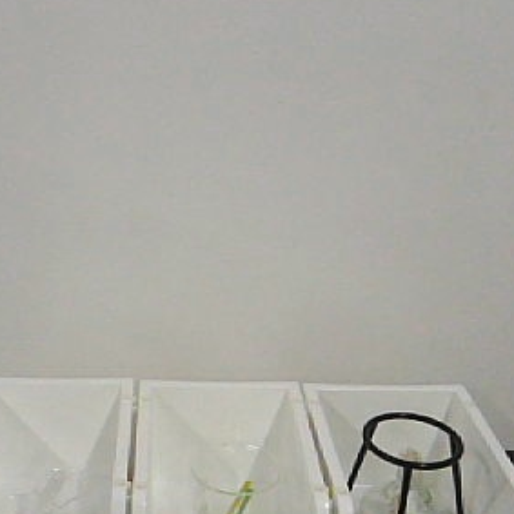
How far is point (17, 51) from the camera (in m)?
0.80
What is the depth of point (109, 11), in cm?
78.2
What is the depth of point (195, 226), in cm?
86.1
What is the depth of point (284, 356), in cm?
91.6
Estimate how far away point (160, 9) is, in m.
0.78
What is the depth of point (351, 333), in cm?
89.9
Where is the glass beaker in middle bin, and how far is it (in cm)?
(235, 485), 88.0 cm
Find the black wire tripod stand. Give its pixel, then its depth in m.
(384, 418), 0.852 m
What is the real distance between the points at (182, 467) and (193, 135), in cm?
32.3
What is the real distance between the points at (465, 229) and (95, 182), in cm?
35.9
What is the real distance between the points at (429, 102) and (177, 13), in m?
0.24
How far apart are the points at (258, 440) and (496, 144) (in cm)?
35.6
